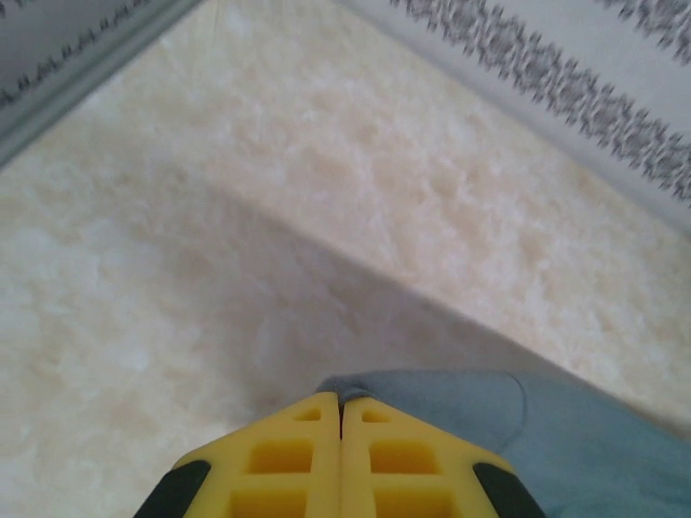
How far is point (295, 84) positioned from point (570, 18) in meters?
0.34

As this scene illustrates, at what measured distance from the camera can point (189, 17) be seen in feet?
1.54

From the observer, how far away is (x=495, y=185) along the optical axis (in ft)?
1.78

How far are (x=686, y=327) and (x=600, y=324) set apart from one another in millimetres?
164

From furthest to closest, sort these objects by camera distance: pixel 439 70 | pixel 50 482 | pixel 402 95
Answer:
pixel 439 70 → pixel 402 95 → pixel 50 482

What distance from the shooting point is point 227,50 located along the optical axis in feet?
1.54

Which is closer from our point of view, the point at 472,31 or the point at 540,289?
the point at 540,289

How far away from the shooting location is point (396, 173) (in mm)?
485

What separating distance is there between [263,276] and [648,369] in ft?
1.55

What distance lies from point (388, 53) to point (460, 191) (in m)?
0.22

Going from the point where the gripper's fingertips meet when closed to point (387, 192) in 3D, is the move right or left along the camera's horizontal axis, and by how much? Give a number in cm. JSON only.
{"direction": "right", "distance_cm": 5.3}

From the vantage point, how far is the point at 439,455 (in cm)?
6.7

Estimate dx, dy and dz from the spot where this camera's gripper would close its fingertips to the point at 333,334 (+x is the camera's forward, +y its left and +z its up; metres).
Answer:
(0.282, 0.005, -0.029)

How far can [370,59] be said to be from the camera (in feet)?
1.82

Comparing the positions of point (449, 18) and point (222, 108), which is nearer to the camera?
point (222, 108)

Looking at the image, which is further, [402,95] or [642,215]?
[642,215]

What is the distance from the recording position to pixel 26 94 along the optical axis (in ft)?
1.24

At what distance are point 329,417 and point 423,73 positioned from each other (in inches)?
23.37

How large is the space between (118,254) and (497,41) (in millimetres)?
524

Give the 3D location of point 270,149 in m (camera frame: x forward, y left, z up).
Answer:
(0.433, 0.069, 0.115)

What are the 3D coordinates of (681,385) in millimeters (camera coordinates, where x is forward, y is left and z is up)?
(517, -423, -152)

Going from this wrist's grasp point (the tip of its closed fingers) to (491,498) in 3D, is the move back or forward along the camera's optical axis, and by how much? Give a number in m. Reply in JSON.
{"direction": "back", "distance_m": 0.038}

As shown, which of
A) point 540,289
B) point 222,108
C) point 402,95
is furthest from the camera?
point 402,95

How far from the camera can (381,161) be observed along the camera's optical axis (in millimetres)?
485

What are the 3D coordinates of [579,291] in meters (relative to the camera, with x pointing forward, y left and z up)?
(0.517, -0.295, -0.036)

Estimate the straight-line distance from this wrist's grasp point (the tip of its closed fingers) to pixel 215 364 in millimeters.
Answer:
257

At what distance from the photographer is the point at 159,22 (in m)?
0.47
